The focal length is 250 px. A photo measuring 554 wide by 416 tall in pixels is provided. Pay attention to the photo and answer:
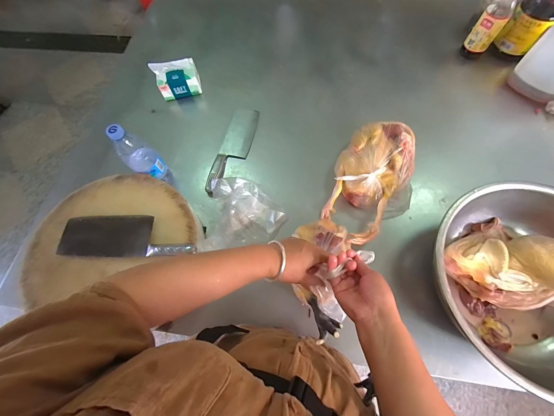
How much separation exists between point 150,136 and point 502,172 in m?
1.041

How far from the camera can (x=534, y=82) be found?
704 millimetres

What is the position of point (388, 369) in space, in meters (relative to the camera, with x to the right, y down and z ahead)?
(0.133, 0.193, 0.296)

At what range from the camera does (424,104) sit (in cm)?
77.3

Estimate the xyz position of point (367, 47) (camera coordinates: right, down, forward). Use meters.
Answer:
(0.310, -0.553, 0.848)

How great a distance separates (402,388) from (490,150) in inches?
28.41

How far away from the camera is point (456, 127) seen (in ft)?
2.416

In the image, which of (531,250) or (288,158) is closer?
(531,250)

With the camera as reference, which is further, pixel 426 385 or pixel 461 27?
pixel 461 27

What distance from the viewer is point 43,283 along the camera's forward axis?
56.6 centimetres

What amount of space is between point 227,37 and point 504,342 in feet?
3.722

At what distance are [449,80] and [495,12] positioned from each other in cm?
20.4

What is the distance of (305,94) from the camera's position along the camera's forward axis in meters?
0.784

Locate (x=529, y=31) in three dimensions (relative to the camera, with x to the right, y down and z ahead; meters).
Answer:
(0.734, -0.514, 0.717)

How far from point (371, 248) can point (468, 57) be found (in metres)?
0.749

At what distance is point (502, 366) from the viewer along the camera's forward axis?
1.270 ft

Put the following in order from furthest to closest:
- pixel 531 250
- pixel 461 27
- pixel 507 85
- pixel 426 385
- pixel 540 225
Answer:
pixel 461 27 → pixel 507 85 → pixel 540 225 → pixel 531 250 → pixel 426 385

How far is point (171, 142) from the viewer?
32.66 inches

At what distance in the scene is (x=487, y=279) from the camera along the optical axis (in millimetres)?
488

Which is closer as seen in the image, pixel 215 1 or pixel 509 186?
pixel 509 186

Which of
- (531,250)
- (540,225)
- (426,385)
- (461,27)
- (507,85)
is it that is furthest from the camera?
(461,27)

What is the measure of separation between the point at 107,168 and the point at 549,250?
43.76 inches

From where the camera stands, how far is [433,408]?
0.261 metres
